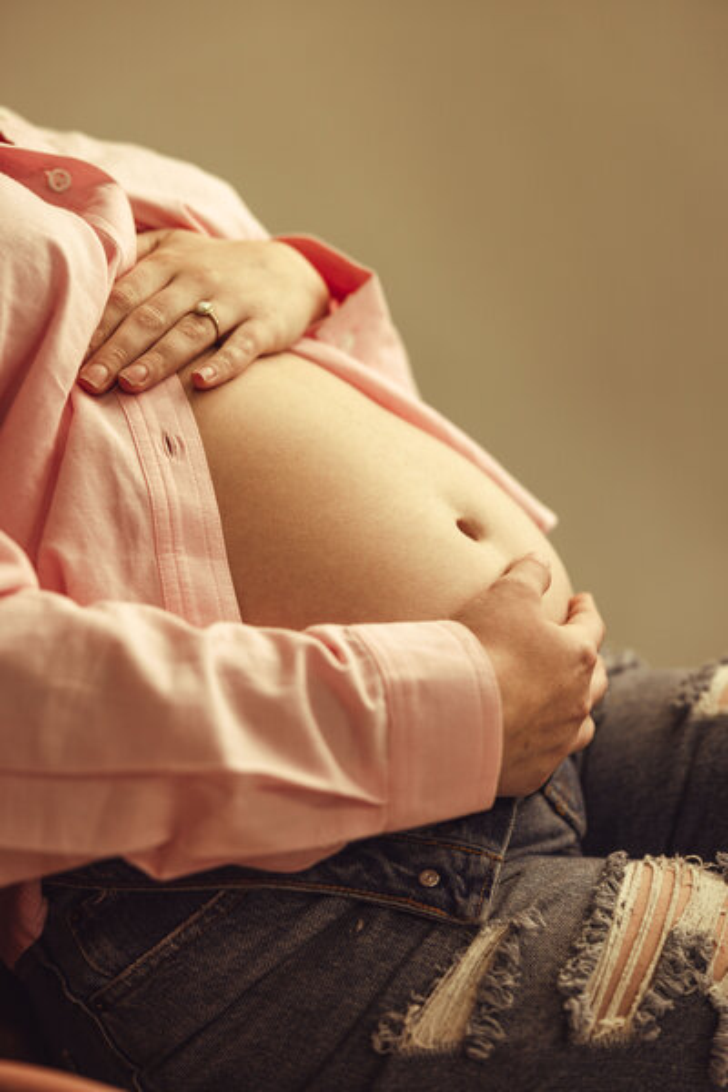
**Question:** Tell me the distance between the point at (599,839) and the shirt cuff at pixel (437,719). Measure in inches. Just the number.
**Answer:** 11.0

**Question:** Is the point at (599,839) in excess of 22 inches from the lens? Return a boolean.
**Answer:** true

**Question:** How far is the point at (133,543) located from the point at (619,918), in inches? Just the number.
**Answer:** 14.3

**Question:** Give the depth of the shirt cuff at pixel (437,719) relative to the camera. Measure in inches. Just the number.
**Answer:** 29.6

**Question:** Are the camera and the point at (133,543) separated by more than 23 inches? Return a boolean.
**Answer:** true

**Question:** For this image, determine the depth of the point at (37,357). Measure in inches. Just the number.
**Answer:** 32.3

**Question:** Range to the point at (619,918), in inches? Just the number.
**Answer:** 31.1

